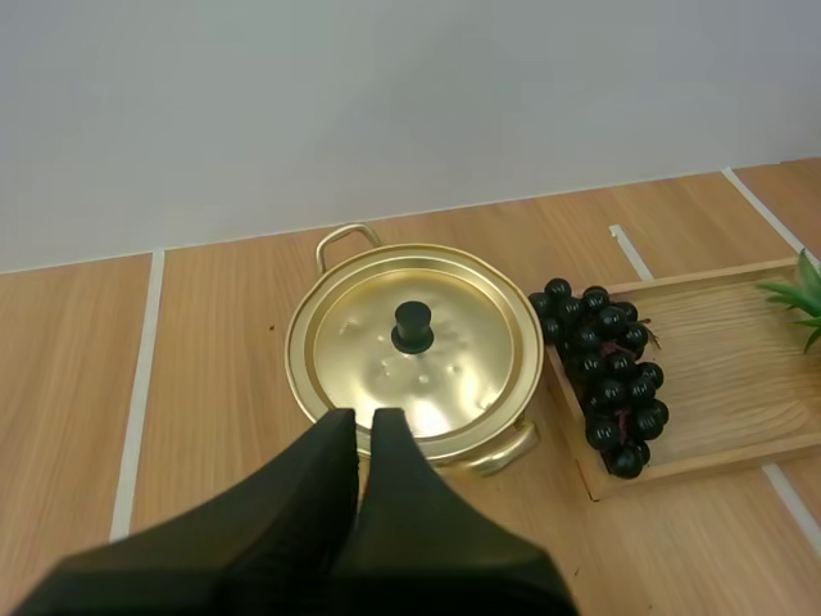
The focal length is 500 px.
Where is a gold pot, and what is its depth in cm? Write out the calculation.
Pixel: (411, 353)
Opposite edges: (292, 321), (535, 385)
Apparent size = sqrt((535 - 292)^2 + (385 - 321)^2) = 251 px
Physical size: about 16.6 cm
Depth = focal length * physical size / apparent size = 500 * 16.6 / 251 = 33.1 cm
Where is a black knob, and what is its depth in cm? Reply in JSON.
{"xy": [413, 325], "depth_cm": 30.7}
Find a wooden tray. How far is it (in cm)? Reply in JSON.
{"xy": [730, 371], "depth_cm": 39.0}
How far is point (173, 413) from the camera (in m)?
0.379
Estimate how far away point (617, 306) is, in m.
0.387
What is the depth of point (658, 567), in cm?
31.2
